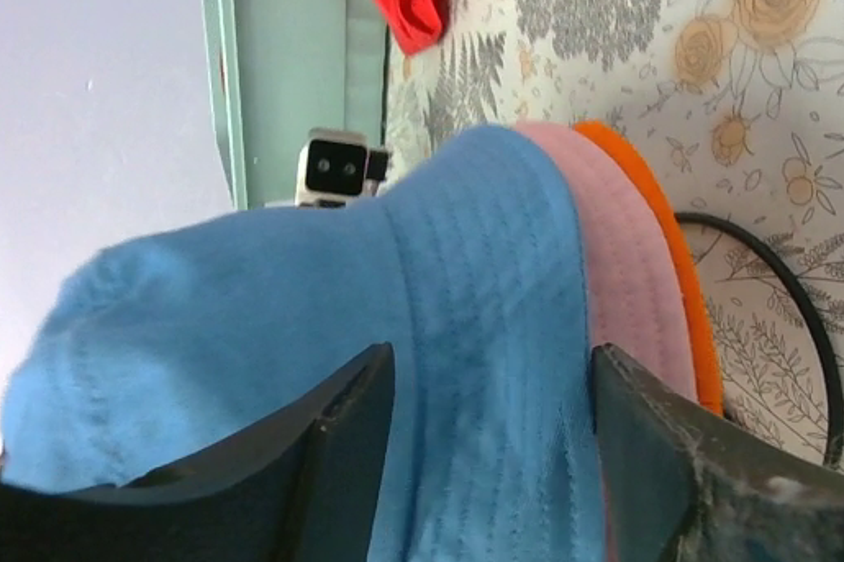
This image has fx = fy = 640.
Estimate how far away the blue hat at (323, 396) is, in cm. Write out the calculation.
Physical size ≈ 13.8 cm
Endpoints: (3, 407), (586, 388)
Apparent size = √((586 - 3)² + (407 - 388)²) = 583 px
Distance = focal length × physical size / apparent size = 640 × 13.8 / 583 = 15.1 cm
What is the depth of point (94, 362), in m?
0.14
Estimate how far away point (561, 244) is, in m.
0.15
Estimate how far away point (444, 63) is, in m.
0.49
